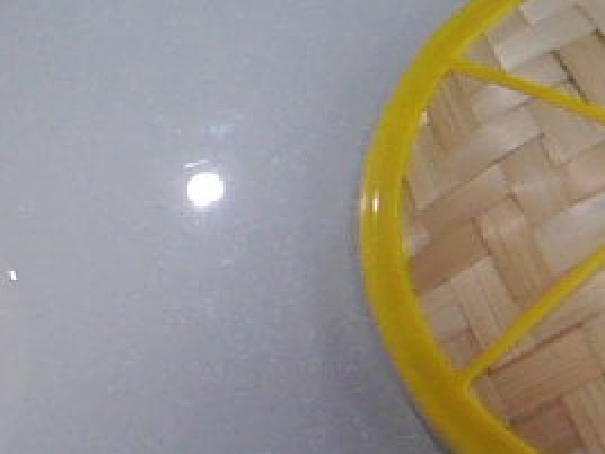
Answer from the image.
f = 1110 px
In the actual world, the spot at (x=59, y=37) is how far from the spot at (x=326, y=443)?
Options: 0.382 m | 1.453 m | 0.745 m | 0.196 m
-> 0.196 m
Please compute the straight-line distance between the spot at (x=220, y=391) and the spot at (x=278, y=46).
Options: 0.064 m | 0.136 m
-> 0.136 m
What's the range from the camera to the spot at (x=373, y=358)?
Options: 0.361 m | 0.672 m
-> 0.361 m
camera to the spot at (x=59, y=37) distance pls
Options: 1.114 m | 0.442 m | 1.768 m | 0.701 m
-> 0.442 m
closer to camera: the spot at (x=278, y=46) or the spot at (x=326, y=443)?
Options: the spot at (x=326, y=443) | the spot at (x=278, y=46)
-> the spot at (x=326, y=443)
Depth estimate for the spot at (x=233, y=3), please.
Options: 0.815 m | 0.435 m
-> 0.435 m
Tell me the distance between the camera and the spot at (x=220, y=391).
Options: 1.915 m | 0.364 m | 1.101 m | 0.633 m
-> 0.364 m
distance camera the spot at (x=211, y=118)
Options: 0.756 m | 1.381 m | 0.413 m | 0.226 m
-> 0.413 m
